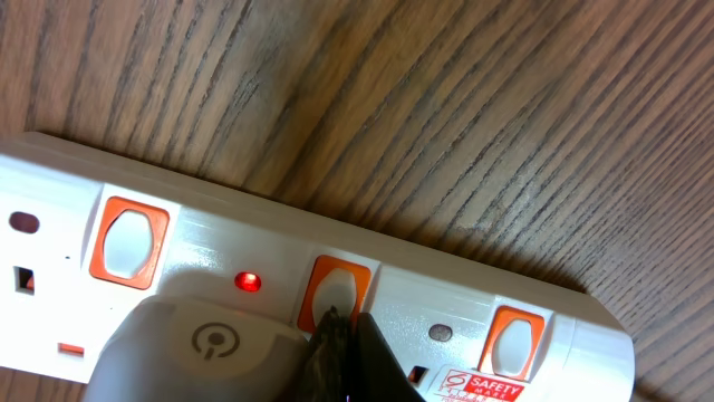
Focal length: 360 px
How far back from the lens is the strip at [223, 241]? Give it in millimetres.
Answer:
92 mm
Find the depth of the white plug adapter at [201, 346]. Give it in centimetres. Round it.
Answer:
7 cm
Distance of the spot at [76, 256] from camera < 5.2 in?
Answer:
Yes
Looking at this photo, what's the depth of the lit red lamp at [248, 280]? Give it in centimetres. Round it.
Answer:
9 cm
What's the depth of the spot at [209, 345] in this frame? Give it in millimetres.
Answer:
73 mm
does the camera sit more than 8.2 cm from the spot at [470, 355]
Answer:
Yes
